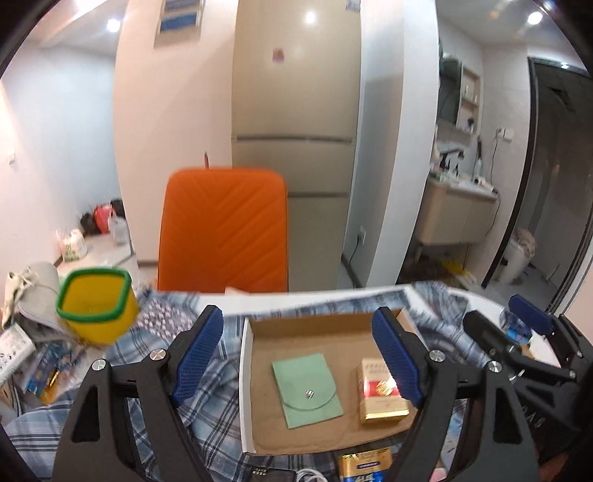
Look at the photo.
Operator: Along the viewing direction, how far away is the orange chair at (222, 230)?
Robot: 55.1 centimetres
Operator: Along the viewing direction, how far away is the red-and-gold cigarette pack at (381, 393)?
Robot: 22.0 centimetres
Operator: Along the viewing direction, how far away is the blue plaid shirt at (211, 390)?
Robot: 22.3 centimetres
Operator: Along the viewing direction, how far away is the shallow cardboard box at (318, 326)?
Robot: 31.4 centimetres
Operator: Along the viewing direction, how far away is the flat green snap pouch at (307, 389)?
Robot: 24.1 centimetres
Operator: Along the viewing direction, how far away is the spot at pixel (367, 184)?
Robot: 131.9 centimetres
